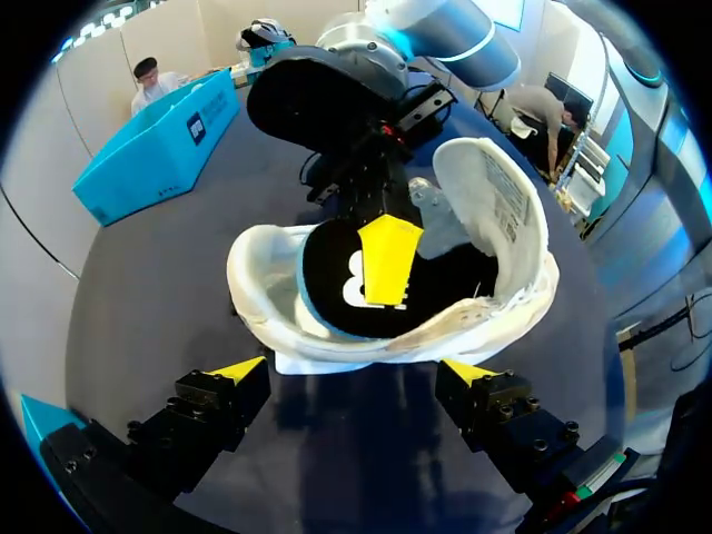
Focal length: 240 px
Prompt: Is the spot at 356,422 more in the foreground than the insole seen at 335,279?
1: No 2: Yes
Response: 1: No

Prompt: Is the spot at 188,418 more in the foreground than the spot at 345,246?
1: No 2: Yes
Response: 2: Yes

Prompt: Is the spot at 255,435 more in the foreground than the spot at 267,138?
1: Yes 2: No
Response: 1: Yes

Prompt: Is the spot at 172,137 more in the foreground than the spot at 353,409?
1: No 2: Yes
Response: 1: No

